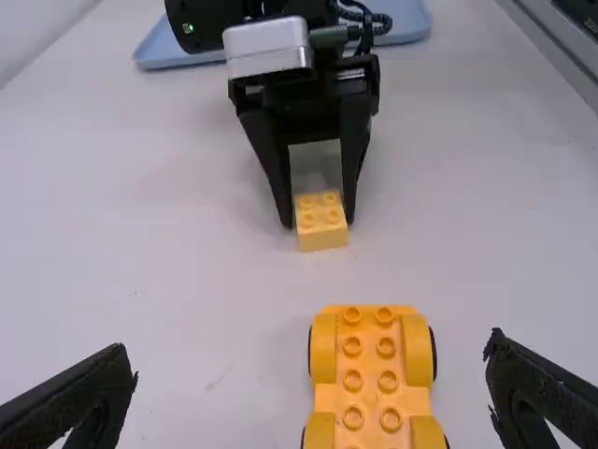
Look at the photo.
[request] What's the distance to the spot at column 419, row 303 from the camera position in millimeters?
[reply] 212 mm.
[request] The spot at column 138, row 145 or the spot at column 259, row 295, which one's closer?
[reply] The spot at column 259, row 295.
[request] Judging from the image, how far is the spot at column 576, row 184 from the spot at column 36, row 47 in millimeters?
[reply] 733 mm.
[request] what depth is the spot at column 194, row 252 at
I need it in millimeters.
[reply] 257 mm.
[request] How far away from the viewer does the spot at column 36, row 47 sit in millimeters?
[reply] 566 mm.
